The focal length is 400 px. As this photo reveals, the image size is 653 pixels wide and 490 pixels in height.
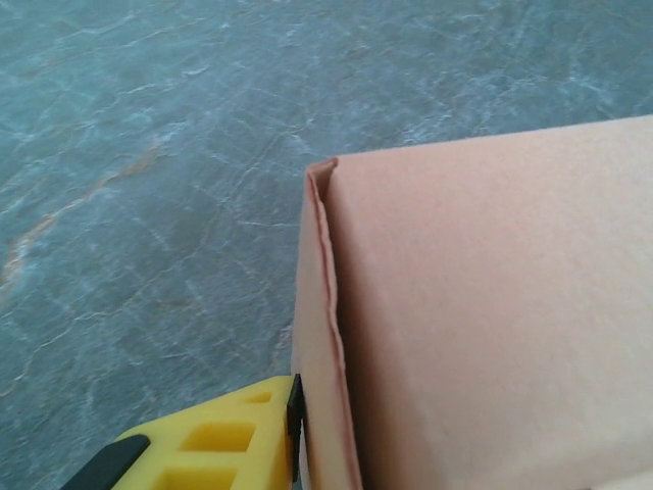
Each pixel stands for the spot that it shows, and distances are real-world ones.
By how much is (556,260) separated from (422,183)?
2.6cm

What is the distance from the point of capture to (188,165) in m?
0.18

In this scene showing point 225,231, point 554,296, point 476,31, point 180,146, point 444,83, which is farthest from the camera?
point 476,31

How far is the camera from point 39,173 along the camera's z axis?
0.568ft

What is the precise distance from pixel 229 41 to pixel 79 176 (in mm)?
114

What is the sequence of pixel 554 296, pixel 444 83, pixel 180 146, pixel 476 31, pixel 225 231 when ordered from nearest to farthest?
pixel 554 296 < pixel 225 231 < pixel 180 146 < pixel 444 83 < pixel 476 31

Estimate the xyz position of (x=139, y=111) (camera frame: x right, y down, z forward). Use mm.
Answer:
(-89, -66, 195)

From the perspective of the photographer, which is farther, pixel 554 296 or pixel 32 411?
pixel 32 411

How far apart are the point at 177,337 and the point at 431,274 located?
109 millimetres

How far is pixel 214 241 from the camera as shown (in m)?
0.16

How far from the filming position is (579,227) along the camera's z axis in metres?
0.07

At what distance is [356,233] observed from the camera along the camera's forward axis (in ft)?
0.22

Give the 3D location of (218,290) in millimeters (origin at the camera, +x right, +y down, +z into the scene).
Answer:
(-39, 17, 153)

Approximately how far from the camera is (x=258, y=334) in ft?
0.48

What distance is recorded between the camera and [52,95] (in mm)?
196

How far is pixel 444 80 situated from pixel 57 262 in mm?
210

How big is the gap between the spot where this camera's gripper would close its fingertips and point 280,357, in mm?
51

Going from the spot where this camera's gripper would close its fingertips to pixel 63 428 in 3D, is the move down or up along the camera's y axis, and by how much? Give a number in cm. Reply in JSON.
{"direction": "down", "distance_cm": 2.3}

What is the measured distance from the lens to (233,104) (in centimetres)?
20.2

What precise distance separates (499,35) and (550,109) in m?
0.07

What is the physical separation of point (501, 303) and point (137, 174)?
0.16 meters

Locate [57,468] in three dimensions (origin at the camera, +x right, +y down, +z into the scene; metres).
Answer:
(-0.080, 0.067, 0.121)

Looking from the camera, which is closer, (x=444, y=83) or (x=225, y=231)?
(x=225, y=231)

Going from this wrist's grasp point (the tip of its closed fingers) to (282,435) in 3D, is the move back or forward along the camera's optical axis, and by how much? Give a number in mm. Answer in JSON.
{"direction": "back", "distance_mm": 27}

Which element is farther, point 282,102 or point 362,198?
point 282,102

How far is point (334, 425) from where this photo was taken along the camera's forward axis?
0.216 ft

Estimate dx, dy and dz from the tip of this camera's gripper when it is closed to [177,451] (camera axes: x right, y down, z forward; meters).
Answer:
(-0.023, -0.004, -0.033)
